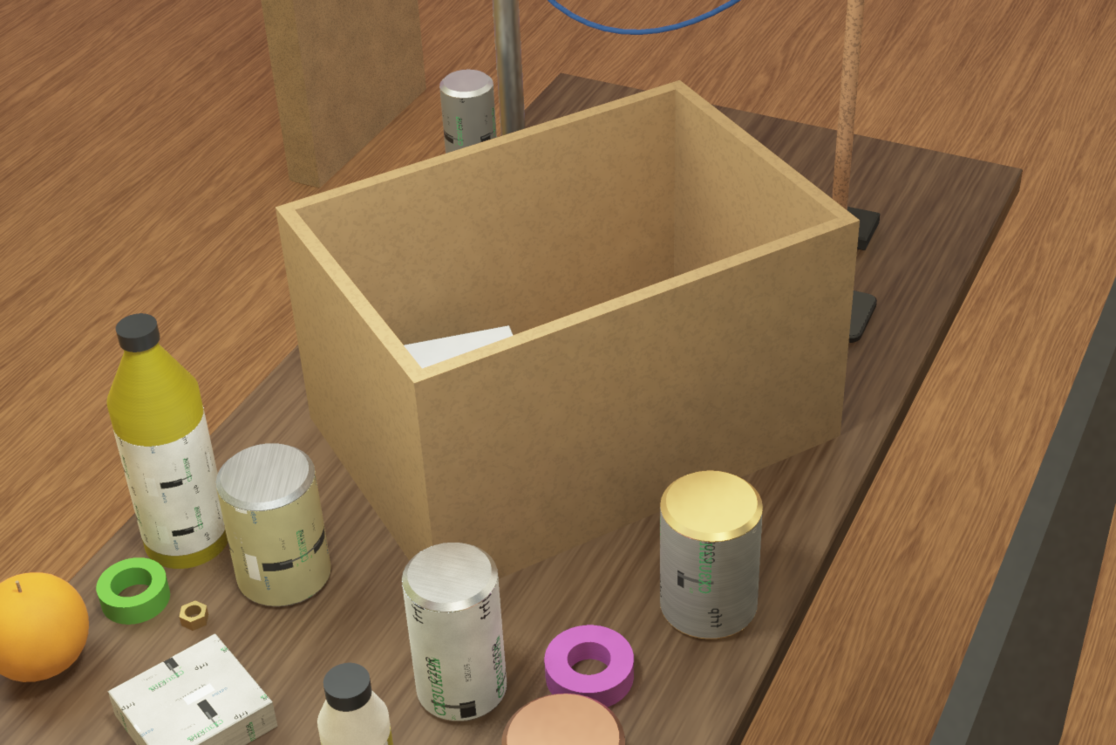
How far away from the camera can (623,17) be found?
3.86 m

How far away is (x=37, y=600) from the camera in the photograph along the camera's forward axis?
123.0 cm

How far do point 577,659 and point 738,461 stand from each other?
23.8 centimetres

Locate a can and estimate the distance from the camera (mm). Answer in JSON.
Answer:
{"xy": [455, 631], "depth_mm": 1158}

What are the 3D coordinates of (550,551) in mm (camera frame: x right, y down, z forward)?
(-6, 142, 1344)

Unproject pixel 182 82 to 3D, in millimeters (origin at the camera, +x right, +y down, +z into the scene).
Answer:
(-818, -631, 3701)

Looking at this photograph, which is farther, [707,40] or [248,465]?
[707,40]

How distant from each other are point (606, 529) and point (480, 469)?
0.509 feet

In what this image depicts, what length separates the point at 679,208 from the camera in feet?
5.07

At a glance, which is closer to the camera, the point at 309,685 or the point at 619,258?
the point at 309,685

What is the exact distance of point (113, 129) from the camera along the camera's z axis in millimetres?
3554

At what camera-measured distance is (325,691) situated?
108.9cm

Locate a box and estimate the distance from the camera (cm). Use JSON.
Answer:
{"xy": [194, 700], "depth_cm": 120.9}

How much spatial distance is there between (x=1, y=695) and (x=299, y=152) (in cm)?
216.0

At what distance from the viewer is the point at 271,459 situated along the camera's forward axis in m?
1.28

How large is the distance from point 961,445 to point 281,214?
161.2 cm

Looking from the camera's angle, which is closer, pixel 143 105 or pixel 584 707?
pixel 584 707

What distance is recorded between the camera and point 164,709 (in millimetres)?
1204

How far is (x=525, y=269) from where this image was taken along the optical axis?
4.943ft
